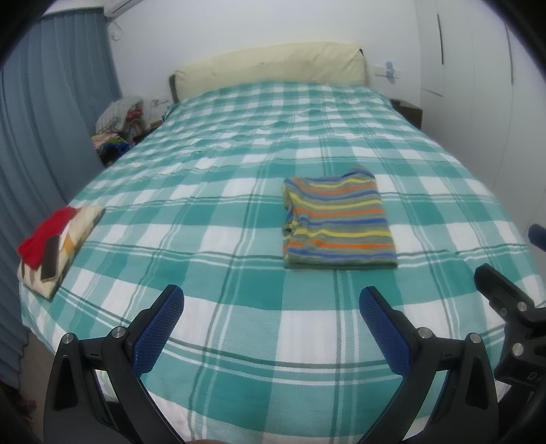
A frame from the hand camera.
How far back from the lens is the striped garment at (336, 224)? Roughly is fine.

354 millimetres

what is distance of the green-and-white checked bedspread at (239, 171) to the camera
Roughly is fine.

582 millimetres

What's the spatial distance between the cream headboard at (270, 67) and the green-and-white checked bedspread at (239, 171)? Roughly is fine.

1289 millimetres

